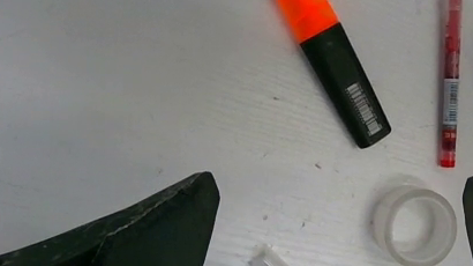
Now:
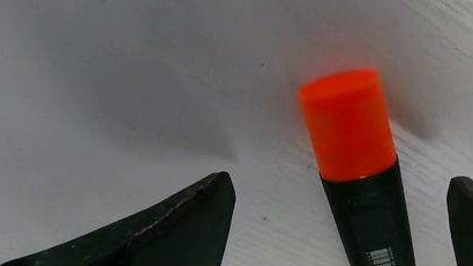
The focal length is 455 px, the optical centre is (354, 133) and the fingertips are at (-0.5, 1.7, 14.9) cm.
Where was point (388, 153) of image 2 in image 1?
[332, 14]
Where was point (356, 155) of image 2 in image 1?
[315, 17]
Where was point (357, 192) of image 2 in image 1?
[323, 42]
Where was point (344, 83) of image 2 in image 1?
out of view
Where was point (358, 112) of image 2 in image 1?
out of view
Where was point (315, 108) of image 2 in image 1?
out of view
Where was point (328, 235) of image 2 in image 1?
[318, 95]
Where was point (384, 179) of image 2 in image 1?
[335, 31]
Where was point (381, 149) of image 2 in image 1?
[327, 13]
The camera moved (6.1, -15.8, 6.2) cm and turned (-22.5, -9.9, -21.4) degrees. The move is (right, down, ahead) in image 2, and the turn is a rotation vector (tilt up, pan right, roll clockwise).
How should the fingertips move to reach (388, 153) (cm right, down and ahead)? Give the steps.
Match in image 1: (332, 14)
Lens distortion: small
With the camera's turn undone = (332, 14) rotated by (22.5, 9.9, 21.4) degrees = (508, -195)
Shift in y = -195 - 153 = -348 px
Pixels from centre = -195 - 133 = -328 px
Depth = (focal length · move down - pixels from centre · move ahead) / shift = (455 · (-15.8) - (-328) · 6.2) / (-348) = (-7189 - (-2033.6)) / (-348) = -5155.4 / (-348) = 14.8 cm
Right of the camera = (x - centre x) · depth / focal length = (388 - 354) · 14.8 / 455 = 1.1 cm
Down from the camera = (y - centre y) · depth / focal length = (153 - 133) · 14.8 / 455 = 0.7 cm
Offset = (right, down, depth) - fingertips = (1.1, 0.7, 14.8) - (-0.5, 1.7, 14.9) = (1.6, -1.0, -0.1) cm
Is that point where the fingertips would close? maybe
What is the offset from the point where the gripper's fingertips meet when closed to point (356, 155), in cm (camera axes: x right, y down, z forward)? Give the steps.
Match in image 1: (315, 17)
Lens distortion: small
With the camera's turn undone = (315, 17) rotated by (22.5, 9.9, 21.4) degrees = (487, -197)
Shift in y = -197 - 155 = -352 px
Pixels from centre = -197 - 133 = -330 px
Depth = (focal length · move down - pixels from centre · move ahead) / shift = (455 · (-15.8) - (-330) · 6.2) / (-352) = (-7189 - (-2046)) / (-352) = -5143 / (-352) = 14.6 cm
Right of the camera = (x - centre x) · depth / focal length = (356 - 354) · 14.6 / 455 = 0.1 cm
Down from the camera = (y - centre y) · depth / focal length = (155 - 133) · 14.6 / 455 = 0.7 cm
Offset = (right, down, depth) - fingertips = (0.1, 0.7, 14.6) - (-0.5, 1.7, 14.9) = (0.6, -1.0, -0.3) cm
Is that point where the fingertips would close? maybe
